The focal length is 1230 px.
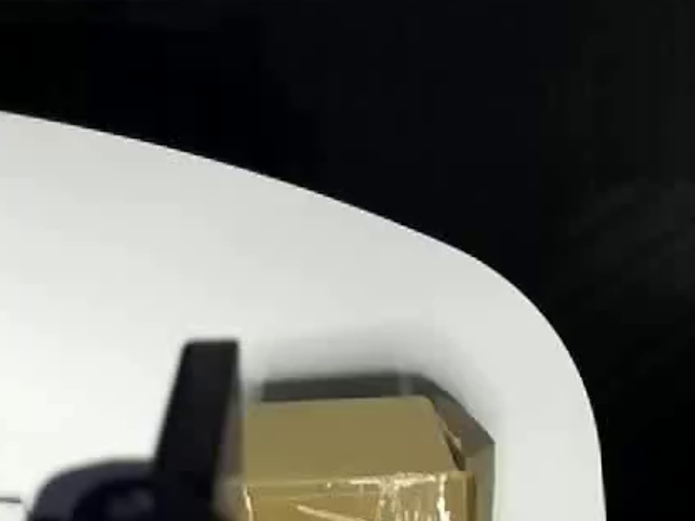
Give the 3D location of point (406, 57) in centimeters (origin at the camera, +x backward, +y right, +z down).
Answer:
(-159.3, 7.7, -26.5)

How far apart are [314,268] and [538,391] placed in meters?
0.151

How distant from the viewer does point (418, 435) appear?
0.627 meters

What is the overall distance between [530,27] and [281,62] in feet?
1.120

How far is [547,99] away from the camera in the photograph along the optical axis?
1.645 m

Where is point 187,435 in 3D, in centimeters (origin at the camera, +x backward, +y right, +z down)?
(-13.0, -1.7, 1.9)

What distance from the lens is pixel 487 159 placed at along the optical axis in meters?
1.632

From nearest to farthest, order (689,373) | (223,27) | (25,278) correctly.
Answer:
1. (25,278)
2. (223,27)
3. (689,373)

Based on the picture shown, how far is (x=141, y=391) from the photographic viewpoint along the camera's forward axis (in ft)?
2.121

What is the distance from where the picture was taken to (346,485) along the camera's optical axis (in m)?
0.613

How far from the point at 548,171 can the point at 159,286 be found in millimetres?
1084

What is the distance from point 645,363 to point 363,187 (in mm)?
474

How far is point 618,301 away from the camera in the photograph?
5.556 ft

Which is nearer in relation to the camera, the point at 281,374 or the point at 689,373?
the point at 281,374

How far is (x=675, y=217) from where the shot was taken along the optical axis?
1.704 m

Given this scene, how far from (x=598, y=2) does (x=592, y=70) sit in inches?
3.63

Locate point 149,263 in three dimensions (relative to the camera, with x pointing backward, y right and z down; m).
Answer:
(-0.642, -0.104, 0.001)

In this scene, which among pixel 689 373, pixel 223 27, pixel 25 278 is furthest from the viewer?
pixel 689 373

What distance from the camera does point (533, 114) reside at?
1.642 meters

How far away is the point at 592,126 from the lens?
166.3 cm

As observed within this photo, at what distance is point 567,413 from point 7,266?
1.064 feet

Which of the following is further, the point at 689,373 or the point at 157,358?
the point at 689,373
